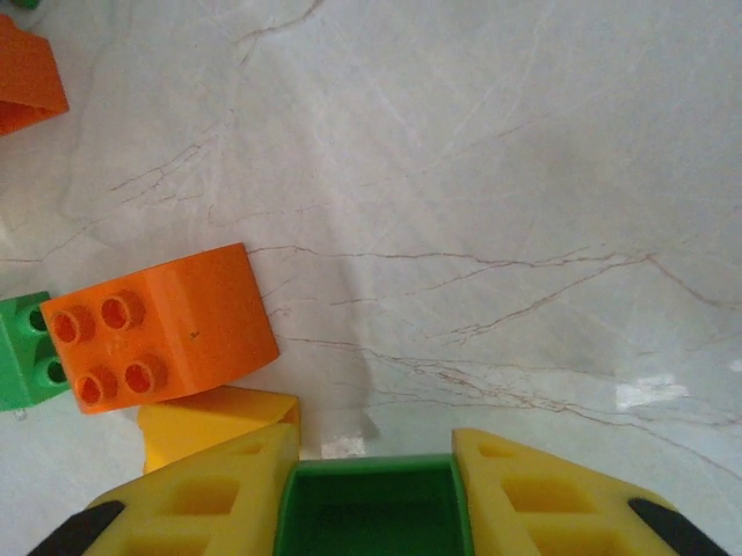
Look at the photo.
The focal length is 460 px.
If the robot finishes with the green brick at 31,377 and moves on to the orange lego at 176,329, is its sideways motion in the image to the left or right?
right
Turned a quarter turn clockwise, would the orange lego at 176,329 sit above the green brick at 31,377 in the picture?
no
